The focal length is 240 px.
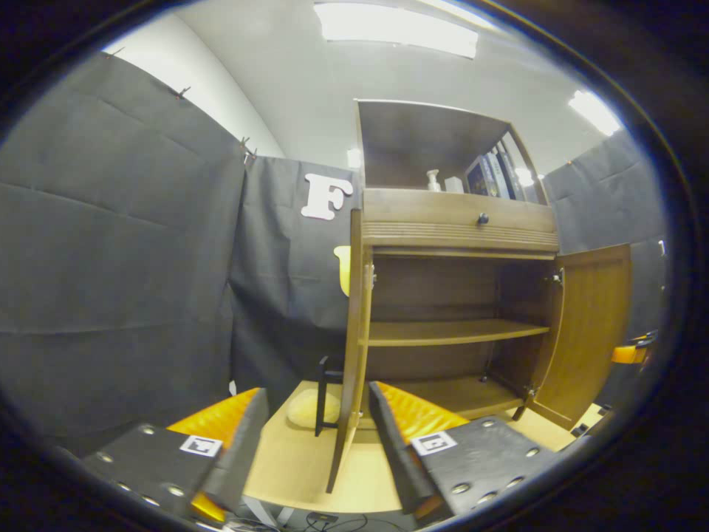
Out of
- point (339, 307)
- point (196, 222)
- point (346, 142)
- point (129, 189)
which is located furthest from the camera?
point (346, 142)

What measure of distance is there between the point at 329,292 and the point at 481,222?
0.718m

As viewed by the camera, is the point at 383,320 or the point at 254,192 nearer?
the point at 383,320

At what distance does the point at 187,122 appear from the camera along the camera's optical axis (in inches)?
26.29

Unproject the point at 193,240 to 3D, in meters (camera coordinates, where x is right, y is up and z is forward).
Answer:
(-0.601, 0.115, 0.734)

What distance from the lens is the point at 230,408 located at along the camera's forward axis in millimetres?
91

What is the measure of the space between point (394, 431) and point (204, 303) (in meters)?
0.898

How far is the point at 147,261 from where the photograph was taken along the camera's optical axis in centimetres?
52.2

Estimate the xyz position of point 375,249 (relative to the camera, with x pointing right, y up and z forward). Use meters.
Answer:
(0.047, 0.041, 0.517)

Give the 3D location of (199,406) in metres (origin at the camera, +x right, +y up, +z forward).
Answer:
(-0.550, -0.608, 0.591)

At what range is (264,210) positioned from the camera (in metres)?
1.071

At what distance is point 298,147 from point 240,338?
2686 mm

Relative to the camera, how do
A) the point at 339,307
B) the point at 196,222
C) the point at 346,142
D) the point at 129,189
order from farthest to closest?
the point at 346,142, the point at 339,307, the point at 196,222, the point at 129,189

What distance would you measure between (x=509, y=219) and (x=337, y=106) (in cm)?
232.8

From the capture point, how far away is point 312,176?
1252 millimetres

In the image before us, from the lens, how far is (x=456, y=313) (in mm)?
857

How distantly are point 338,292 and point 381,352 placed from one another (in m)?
0.359

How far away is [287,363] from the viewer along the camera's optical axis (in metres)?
0.931

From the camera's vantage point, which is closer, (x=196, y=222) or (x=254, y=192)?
(x=196, y=222)

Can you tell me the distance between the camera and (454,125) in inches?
26.23

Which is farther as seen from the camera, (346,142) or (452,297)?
(346,142)

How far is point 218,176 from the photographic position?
0.904 meters

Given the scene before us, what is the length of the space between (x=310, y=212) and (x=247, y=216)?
1.056 feet
